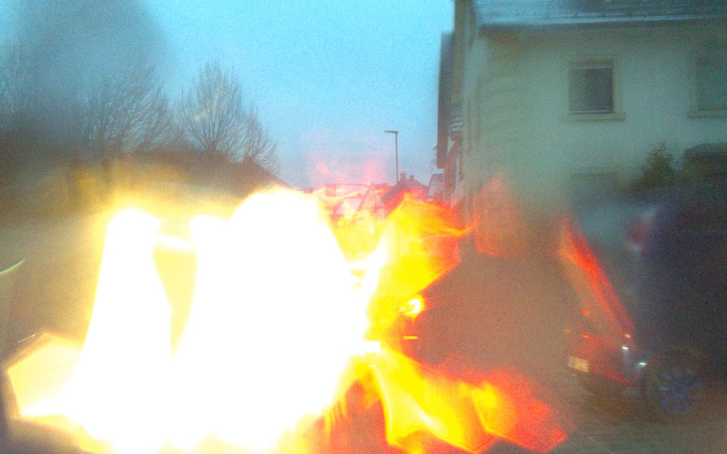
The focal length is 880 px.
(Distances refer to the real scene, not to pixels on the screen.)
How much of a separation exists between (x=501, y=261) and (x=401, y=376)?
12.4 metres

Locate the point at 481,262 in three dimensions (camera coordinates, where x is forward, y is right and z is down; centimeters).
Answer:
(2494, 336, 96)

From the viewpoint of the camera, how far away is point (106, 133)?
37.4 meters

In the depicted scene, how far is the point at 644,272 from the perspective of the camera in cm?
766

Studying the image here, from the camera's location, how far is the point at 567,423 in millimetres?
7555

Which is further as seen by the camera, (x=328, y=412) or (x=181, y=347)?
(x=181, y=347)

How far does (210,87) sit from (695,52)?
113 feet

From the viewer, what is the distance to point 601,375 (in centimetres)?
798

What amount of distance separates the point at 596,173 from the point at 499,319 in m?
6.06

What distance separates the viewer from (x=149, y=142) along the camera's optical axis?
33.0 m

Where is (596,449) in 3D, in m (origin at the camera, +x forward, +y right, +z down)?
(6.72, 1.79, 1.63)

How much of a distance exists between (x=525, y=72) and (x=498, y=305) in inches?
226

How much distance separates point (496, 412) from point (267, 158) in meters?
45.1

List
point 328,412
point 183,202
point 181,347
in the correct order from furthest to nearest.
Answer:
point 183,202
point 181,347
point 328,412

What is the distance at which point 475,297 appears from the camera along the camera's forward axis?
73.8 ft

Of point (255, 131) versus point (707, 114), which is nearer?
point (707, 114)

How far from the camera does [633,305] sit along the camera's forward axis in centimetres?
756

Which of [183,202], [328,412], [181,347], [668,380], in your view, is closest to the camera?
[668,380]

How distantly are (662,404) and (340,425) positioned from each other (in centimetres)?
349

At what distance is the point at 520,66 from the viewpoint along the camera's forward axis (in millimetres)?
21705

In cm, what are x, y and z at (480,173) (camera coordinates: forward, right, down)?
(2455, 328, -143)

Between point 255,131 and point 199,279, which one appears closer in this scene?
point 199,279

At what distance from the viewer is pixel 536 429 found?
7.48 meters
